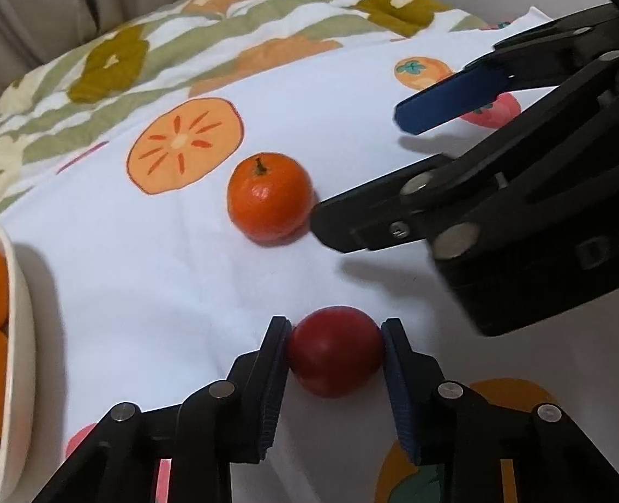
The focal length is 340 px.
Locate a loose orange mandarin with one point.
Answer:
[269, 197]

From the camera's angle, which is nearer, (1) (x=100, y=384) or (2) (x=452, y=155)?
(1) (x=100, y=384)

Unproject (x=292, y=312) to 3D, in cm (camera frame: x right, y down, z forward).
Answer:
(-0.7, 2.5, 13.5)

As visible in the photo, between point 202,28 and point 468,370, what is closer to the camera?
point 468,370

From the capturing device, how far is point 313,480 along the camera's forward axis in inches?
4.03

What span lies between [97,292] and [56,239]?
2.53 inches

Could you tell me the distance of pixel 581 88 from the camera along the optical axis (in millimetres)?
50

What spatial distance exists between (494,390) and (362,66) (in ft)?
0.711

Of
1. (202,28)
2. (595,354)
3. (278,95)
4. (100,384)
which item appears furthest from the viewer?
(202,28)

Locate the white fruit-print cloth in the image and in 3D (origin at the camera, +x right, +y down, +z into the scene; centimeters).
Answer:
(148,262), at (-8.1, 0.6, 15.5)

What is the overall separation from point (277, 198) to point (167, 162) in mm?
97

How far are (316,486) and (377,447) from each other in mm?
27

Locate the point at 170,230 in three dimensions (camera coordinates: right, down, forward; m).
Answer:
(-0.072, -0.010, 0.162)

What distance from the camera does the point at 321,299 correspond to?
13.6cm

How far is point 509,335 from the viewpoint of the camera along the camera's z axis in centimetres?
11.7

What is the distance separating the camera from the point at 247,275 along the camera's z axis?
14.5 centimetres

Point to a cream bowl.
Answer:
[19, 344]

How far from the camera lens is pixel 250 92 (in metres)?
0.210

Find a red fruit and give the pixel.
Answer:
(336, 349)

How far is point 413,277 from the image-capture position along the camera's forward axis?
0.444 ft

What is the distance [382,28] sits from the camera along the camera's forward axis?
533 millimetres
